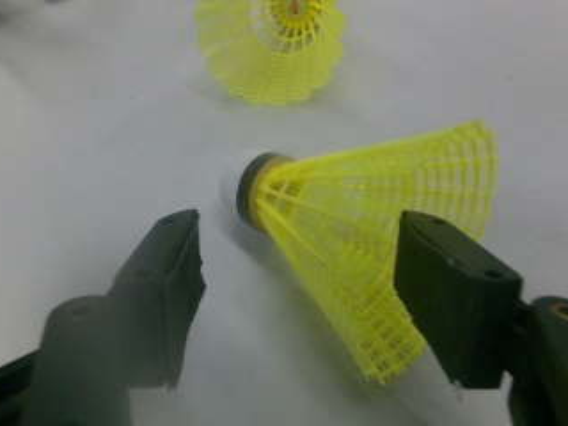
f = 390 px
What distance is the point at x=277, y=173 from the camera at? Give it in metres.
0.109 m.
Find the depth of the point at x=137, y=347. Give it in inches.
2.6 in.
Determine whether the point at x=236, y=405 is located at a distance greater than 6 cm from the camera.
Yes.
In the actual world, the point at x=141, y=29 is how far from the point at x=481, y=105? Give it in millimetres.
195 mm.
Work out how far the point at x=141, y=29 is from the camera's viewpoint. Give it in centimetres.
23.1 cm.
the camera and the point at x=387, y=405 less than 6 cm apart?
No.
